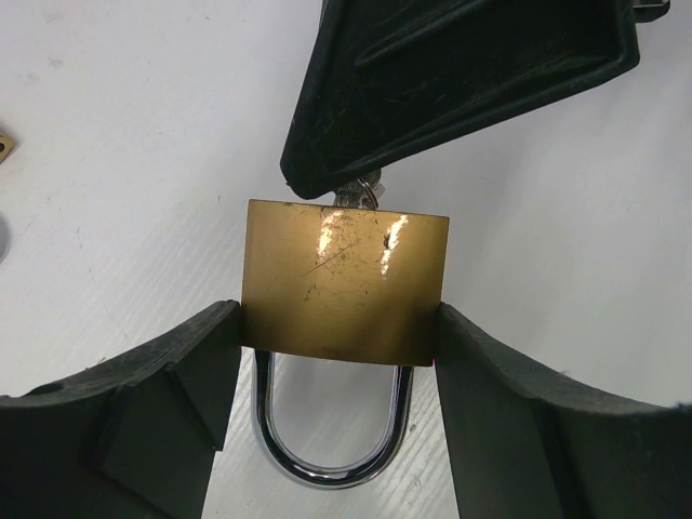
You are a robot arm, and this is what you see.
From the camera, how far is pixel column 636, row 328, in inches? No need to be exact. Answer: About 9 in
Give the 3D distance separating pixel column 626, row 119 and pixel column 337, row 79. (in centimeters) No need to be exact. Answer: About 23 cm
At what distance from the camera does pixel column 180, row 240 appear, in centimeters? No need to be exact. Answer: About 23 cm
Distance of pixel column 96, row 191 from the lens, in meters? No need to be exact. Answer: About 0.24 m
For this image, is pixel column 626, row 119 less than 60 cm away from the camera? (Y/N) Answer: Y
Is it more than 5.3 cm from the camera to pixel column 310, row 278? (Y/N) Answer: Y
